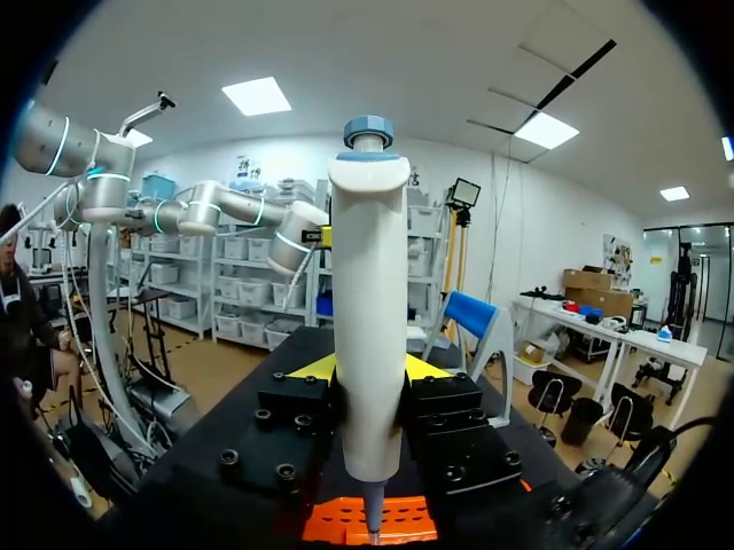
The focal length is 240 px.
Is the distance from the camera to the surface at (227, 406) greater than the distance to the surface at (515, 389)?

no

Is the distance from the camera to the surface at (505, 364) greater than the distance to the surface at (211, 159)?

no

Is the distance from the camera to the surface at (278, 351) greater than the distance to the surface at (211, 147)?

no

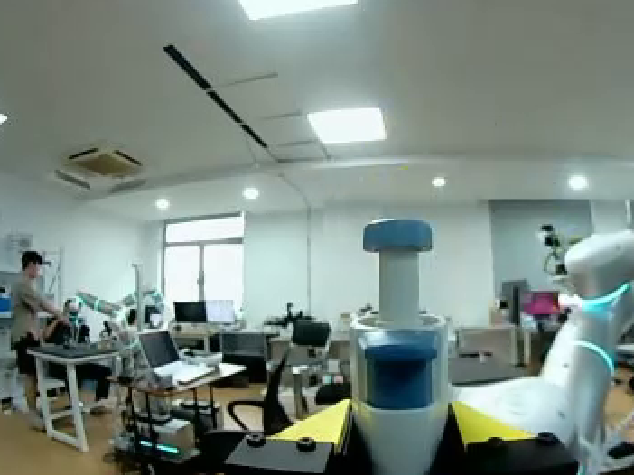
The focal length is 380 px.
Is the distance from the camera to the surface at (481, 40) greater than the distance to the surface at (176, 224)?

no

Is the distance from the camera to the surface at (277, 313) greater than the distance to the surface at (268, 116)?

yes

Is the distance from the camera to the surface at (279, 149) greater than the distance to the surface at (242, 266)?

no

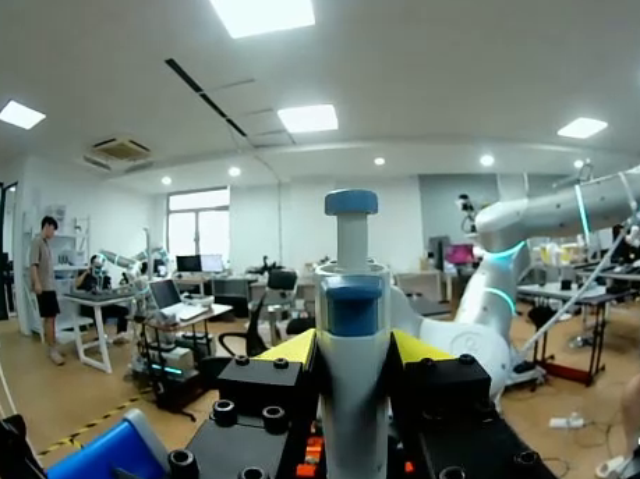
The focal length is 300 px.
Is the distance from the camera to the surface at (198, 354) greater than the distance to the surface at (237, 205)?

no

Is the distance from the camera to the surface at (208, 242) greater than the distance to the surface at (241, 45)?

yes

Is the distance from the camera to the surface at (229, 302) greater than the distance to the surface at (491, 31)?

yes

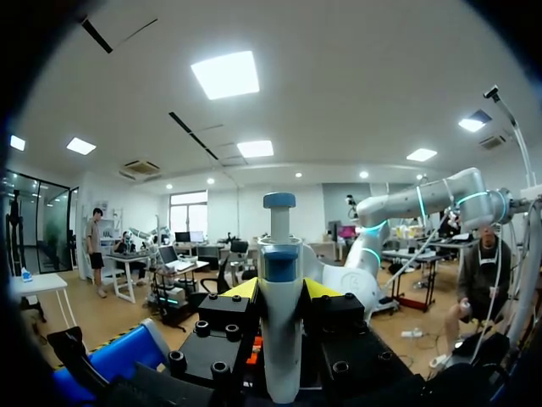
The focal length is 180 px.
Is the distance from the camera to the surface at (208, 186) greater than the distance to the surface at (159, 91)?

yes

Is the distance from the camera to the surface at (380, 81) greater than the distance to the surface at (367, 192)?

no

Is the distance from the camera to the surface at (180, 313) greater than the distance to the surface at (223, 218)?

no

